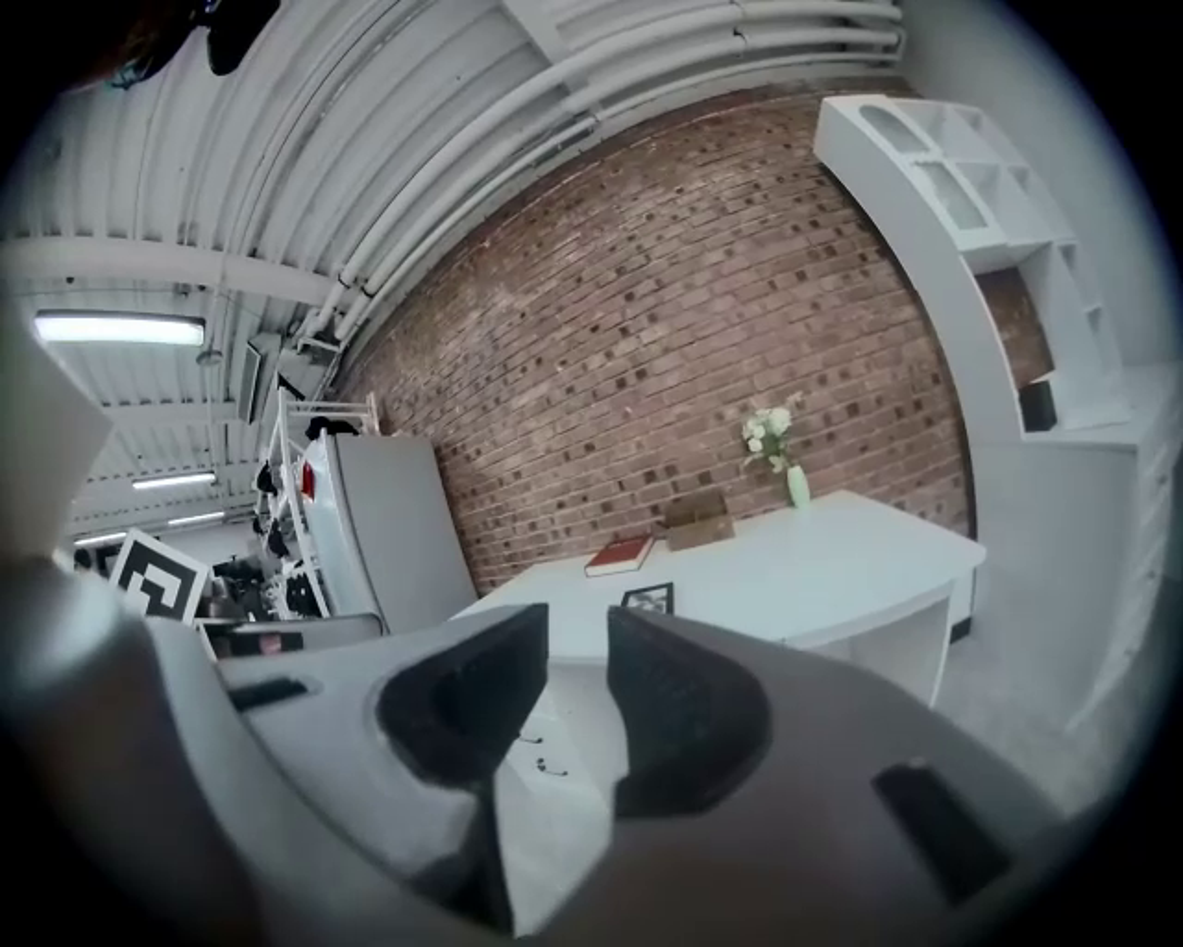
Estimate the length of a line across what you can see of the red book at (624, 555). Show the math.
True size ≈ 17.7 cm
Endpoints: (590, 561), (647, 552)
Size in pixels = √((647 - 590)² + (561 - 552)²) = 58 px
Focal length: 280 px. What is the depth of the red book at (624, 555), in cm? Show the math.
Distance from the camera = focal length × true size / size in pixels = 280 × 17.7 / 58 = 85.4 cm
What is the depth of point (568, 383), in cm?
104.3
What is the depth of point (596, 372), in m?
0.992
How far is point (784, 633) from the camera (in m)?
0.301
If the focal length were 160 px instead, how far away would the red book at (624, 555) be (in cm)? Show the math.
Distance from the camera = focal length × true size / size in pixels = 160 × 17.7 / 58 = 48.8 cm
